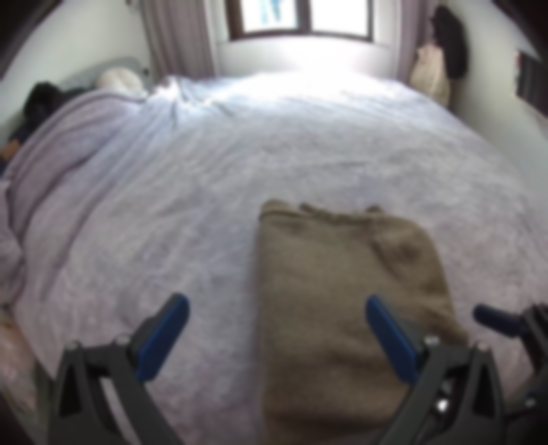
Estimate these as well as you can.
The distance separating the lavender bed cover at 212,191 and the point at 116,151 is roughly 0.47 m.
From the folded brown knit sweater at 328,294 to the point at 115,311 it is 0.28 m.
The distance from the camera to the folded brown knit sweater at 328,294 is 0.19 m.
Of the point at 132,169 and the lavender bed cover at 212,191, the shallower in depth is the lavender bed cover at 212,191.
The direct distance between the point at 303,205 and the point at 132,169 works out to 0.50 m.
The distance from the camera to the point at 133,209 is 0.36 m.
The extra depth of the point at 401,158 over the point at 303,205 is 0.10 m.
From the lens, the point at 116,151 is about 0.52 m away.
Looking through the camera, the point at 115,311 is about 0.22 m away.
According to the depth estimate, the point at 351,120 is 0.54 m from the camera.
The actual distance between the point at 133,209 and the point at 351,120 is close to 0.62 m.
